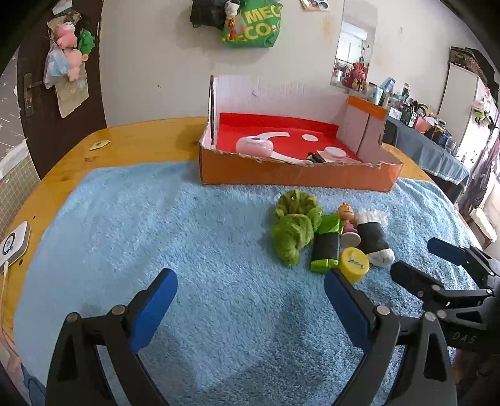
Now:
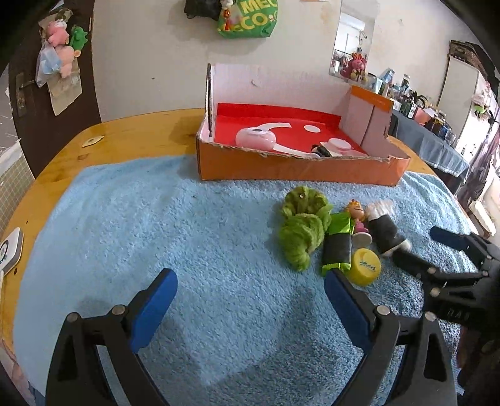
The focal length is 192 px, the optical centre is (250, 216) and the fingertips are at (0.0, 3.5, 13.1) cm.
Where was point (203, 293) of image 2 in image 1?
[200, 283]
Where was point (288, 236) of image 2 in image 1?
[279, 233]
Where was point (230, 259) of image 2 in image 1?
[226, 254]
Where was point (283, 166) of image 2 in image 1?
[278, 172]
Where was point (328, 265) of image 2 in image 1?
[316, 261]
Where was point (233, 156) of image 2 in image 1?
[231, 162]
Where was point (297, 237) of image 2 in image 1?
[287, 234]
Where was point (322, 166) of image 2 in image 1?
[314, 171]
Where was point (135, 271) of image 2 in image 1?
[139, 263]
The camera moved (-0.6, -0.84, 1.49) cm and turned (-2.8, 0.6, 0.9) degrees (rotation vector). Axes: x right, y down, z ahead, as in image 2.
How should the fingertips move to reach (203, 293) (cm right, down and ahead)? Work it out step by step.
Match in image 1: (200, 283)
Lens distortion: too large to triangulate
Depth ≈ 12.0 cm
Right of the camera ≈ -3.2 cm
Down from the camera ≈ 5.2 cm
From the fingertips = (right, down, depth) - fingertips = (-3.2, 5.2, 12.0) - (0.0, 3.5, 13.1) = (-3.2, 1.7, -1.1) cm
Is that point where the fingertips would close? maybe
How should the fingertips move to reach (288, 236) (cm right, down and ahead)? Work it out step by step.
Match in image 1: (279, 233)
Lens distortion: small
Without the rotation = (279, 233) rotated by (2.8, -0.6, -0.9) degrees = (277, 223)
Parallax in y = 223 - 236 = -13 px
Pixels from centre = 223 - 216 = 7 px
Depth = (focal length · move down - pixels from centre · move ahead) / parallax = (192 · (-0.84) - 7 · 1.49) / (-13) = (-161.28 - 10.43) / (-13) = -171.71 / (-13) = 13.2 cm
Right of the camera = (x - centre x) · depth / focal length = (288 - 250) · 13.2 / 192 = 2.6 cm
Down from the camera = (y - centre y) · depth / focal length = (236 - 216) · 13.2 / 192 = 1.4 cm
From the fingertips = (right, down, depth) - fingertips = (2.6, 1.4, 13.2) - (0.0, 3.5, 13.1) = (2.6, -2.1, 0.1) cm
Is that point where the fingertips would close? no
